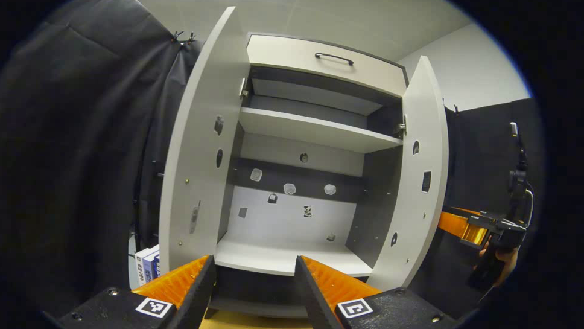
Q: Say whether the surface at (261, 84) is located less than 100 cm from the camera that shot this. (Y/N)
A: Y.
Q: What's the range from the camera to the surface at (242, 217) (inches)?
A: Somewhere near 27.0 in.
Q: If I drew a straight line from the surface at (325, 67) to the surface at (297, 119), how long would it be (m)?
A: 0.190 m or so.
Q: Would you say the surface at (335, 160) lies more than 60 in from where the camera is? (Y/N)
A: N.
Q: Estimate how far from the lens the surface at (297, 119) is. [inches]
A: 19.9 in or so.
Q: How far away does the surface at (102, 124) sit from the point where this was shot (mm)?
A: About 357 mm from the camera.
